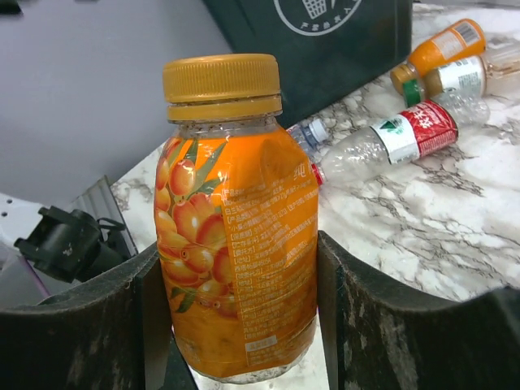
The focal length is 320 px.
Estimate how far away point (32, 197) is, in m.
0.659
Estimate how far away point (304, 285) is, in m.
0.116
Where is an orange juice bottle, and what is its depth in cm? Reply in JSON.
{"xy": [236, 205], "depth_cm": 9.3}
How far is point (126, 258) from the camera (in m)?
0.507
